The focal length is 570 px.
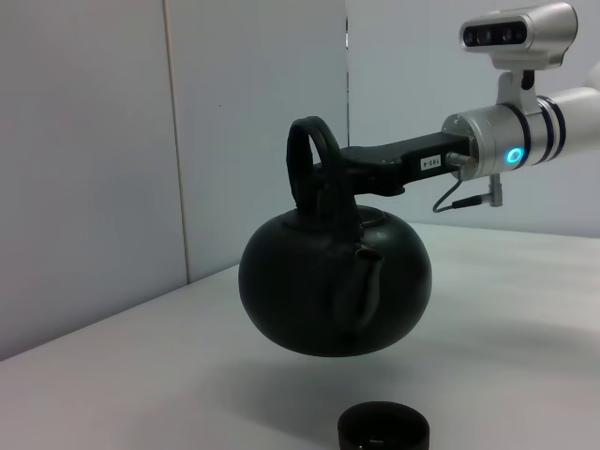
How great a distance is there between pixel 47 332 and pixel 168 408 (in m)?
0.198

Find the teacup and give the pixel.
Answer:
(382, 428)

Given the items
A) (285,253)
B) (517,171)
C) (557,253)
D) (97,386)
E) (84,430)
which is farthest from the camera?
(517,171)

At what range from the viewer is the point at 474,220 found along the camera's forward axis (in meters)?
0.920

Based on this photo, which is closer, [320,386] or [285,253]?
[285,253]

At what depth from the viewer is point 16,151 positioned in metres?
0.499

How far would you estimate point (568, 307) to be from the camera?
22.09 inches

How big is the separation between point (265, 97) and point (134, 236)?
0.285 metres

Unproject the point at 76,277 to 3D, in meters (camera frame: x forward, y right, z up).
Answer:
(0.564, -0.213, -0.049)

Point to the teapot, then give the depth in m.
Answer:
(334, 286), 0.327 m

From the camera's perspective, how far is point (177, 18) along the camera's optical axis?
0.632 meters

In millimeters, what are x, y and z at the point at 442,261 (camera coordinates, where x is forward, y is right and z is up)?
(740, 193, -44)

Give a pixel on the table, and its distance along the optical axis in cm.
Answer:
(140, 375), 46.4 cm

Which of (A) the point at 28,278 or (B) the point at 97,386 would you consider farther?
(A) the point at 28,278

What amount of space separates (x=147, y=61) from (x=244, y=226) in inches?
10.20

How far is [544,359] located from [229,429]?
0.836ft

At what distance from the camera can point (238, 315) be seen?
23.04 inches

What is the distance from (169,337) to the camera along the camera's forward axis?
53.8 centimetres

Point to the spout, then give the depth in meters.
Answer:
(362, 282), 0.323 meters

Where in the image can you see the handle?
(305, 155)

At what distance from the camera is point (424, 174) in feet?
1.348

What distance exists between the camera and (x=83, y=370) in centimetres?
47.9
